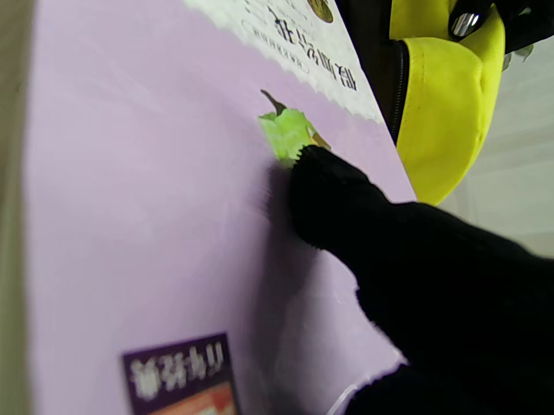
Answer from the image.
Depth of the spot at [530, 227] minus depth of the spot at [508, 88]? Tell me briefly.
Around -0.163 m, I think.
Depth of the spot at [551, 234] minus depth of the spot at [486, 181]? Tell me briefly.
Around -0.109 m, I think.
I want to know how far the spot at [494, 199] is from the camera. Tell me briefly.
Around 0.591 m.
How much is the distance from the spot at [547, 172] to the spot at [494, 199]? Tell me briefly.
That's roughly 0.098 m.
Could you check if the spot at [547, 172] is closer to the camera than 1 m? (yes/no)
Yes
